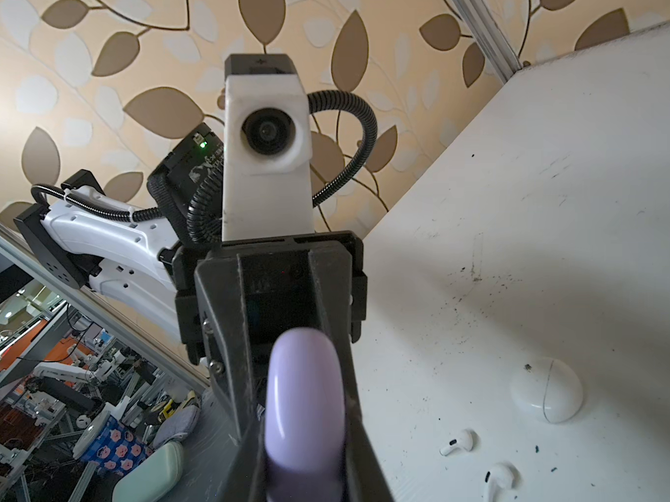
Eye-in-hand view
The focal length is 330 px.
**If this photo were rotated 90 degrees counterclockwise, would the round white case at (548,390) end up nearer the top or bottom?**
top

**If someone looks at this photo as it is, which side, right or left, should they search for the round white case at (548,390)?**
right

